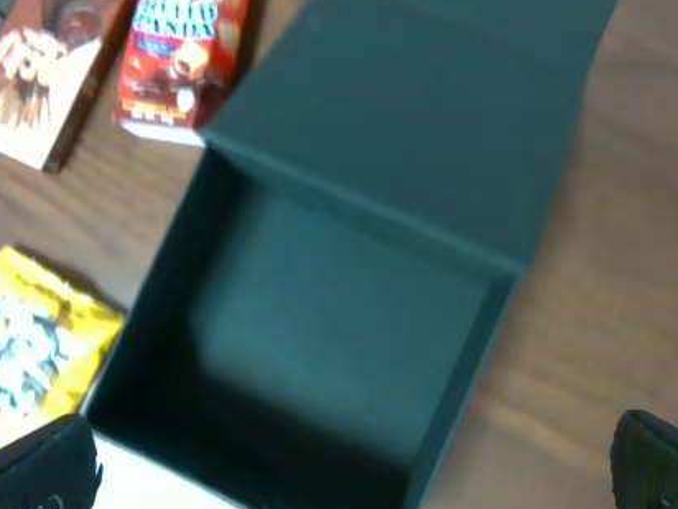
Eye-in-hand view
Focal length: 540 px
Operator: On screen, relative to the brown stick-biscuit box @ 30,98, is the yellow snack bag @ 9,382 up or down? Format: JSON
Robot: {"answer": "down"}
Operator: Right or left? Which way must the brown stick-biscuit box @ 30,98 be moved for it to appear horizontally centred in the photo? Format: JSON
Robot: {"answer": "right"}
Operator: which way from the yellow snack bag @ 9,382 are the jaws in the image, right or left? Format: JSON
Robot: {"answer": "right"}
